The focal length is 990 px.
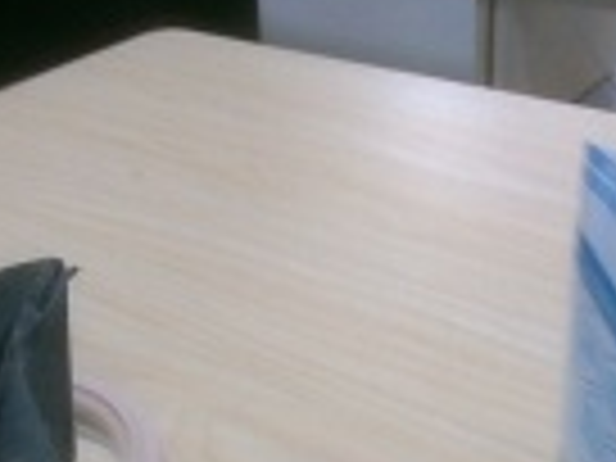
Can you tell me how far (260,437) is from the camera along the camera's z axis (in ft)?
1.16

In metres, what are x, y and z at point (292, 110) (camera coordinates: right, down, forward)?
(-0.011, -0.074, 0.614)

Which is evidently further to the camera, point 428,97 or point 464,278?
point 428,97

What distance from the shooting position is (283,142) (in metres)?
0.57

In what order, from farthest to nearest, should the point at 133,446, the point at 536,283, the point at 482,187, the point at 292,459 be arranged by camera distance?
the point at 482,187
the point at 536,283
the point at 292,459
the point at 133,446

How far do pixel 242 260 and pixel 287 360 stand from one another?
0.270 ft

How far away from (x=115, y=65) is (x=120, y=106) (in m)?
0.08

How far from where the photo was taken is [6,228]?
1.657ft

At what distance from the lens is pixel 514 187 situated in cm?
50.9

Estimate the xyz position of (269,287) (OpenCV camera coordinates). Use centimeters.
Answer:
(-1.8, 2.6, 44.1)

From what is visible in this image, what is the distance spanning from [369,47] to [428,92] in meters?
1.43

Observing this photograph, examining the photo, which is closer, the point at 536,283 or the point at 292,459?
the point at 292,459

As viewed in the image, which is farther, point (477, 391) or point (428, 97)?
point (428, 97)

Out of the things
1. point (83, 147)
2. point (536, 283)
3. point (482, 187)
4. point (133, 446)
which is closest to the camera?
point (133, 446)

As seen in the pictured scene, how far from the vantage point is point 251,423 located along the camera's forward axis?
0.36 metres

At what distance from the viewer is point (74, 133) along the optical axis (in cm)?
60.4

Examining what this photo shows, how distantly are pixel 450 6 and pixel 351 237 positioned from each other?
4.917 ft

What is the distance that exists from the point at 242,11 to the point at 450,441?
47.80 inches

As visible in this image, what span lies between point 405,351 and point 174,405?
94 mm

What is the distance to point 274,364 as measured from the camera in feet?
1.29

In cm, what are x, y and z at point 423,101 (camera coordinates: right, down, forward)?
(7.1, -7.9, 61.6)

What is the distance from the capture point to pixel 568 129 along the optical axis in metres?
0.57

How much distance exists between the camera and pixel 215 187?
0.53 meters
